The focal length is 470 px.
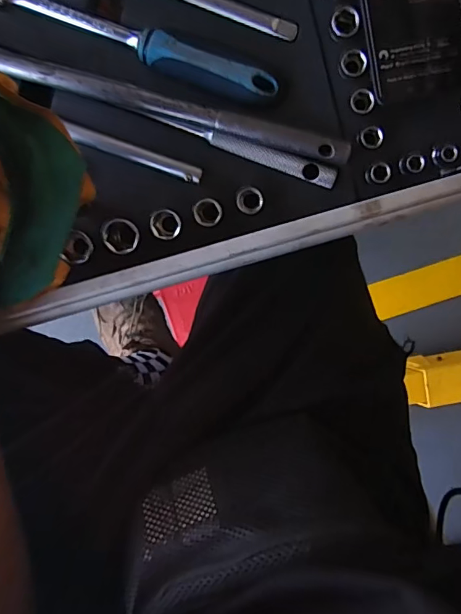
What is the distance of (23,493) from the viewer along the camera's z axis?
1.287ft

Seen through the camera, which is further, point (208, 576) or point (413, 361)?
point (413, 361)

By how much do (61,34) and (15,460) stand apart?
1.063ft

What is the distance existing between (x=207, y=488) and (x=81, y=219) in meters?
0.231

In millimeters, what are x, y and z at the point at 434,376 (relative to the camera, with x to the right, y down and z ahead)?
(509, 172, 1133)

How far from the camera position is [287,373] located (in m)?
0.421

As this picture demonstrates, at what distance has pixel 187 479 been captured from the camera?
0.396 m

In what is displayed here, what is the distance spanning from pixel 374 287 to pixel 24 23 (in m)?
1.064

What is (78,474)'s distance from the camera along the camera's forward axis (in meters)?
0.413

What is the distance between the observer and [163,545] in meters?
0.370

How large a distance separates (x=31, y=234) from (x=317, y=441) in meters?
0.264

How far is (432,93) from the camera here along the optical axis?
1.043ft

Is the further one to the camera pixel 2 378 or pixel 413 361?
pixel 413 361

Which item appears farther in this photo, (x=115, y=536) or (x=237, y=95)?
(x=115, y=536)

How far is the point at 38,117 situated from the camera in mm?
292

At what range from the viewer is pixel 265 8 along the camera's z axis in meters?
0.326

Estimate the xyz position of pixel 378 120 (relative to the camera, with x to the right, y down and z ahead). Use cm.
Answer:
(10.7, -13.5, 32.4)

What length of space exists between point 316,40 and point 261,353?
26.0cm

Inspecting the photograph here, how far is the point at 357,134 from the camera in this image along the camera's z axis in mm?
328

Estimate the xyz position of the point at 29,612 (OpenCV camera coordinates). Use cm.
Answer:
(-14.9, 22.8, 38.2)

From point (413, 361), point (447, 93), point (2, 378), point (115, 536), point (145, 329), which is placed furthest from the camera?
point (413, 361)

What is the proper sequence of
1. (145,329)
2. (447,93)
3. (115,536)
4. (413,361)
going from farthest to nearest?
1. (413,361)
2. (145,329)
3. (115,536)
4. (447,93)

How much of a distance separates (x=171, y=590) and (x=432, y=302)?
101.7 centimetres
